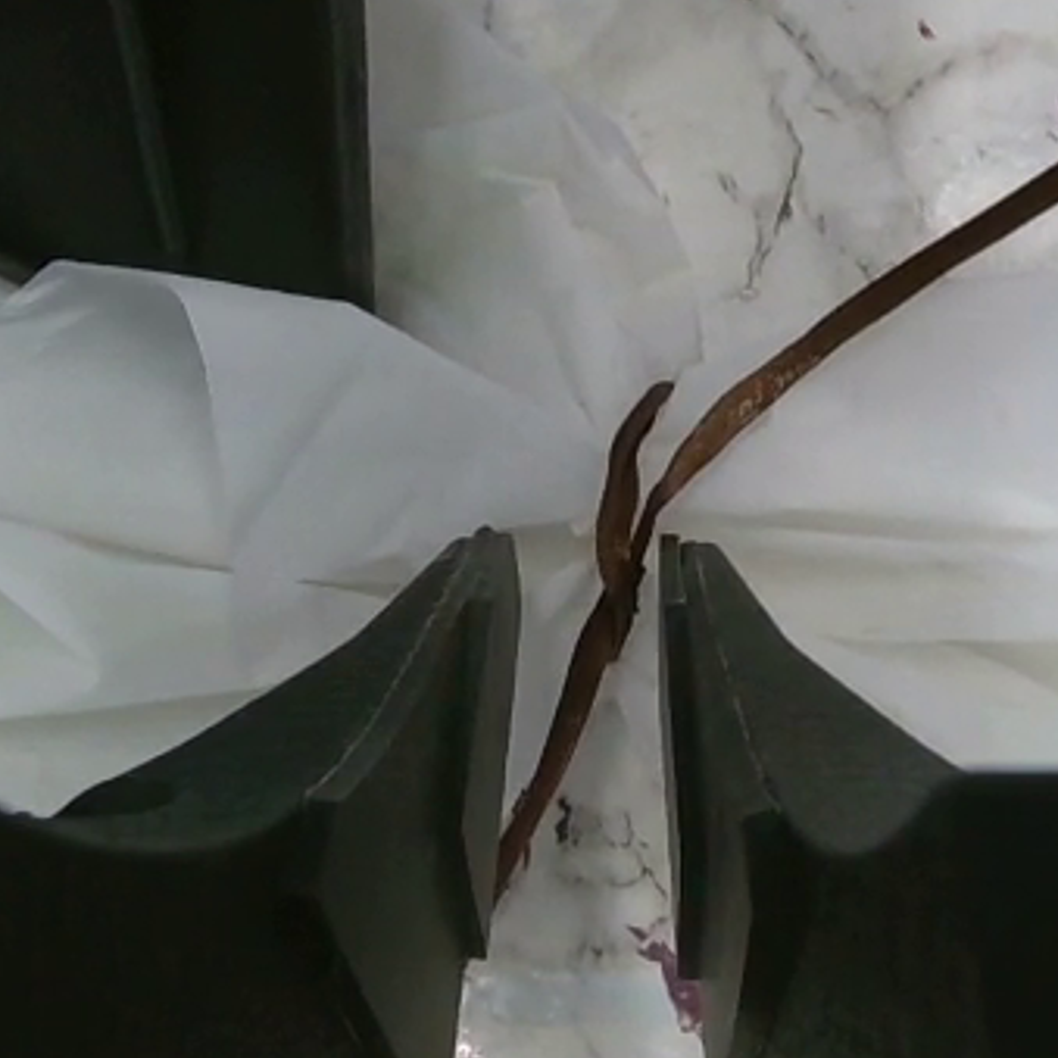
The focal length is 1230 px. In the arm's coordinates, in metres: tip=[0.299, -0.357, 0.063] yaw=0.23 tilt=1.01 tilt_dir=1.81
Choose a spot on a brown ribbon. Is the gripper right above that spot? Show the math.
Brown ribbon: at (625, 529)
Spot straight below the gripper: (598, 575)
Offset right in the image ≈ 0.004 m
Offset up in the image ≈ 0.006 m
Image right, in the arm's axes = (cos(yaw), sin(yaw)) = (cos(0.23), sin(0.23)) = (0.974, 0.228)
Image up, in the arm's axes = (-sin(yaw), cos(yaw)) = (-0.228, 0.974)
Move = offset right * image right + offset up * image up = 0.004 * (0.974, 0.228) + 0.006 * (-0.228, 0.974) = (0.003, 0.007) m
Target = tip + move = (0.299, -0.357) + (0.003, 0.007) = (0.302, -0.350) m
Length of the move = sqrt(0.003^2 + 0.007^2) = 0.008 m
Lined up (within 0.02 m)? 0.008 < 0.02, so yes
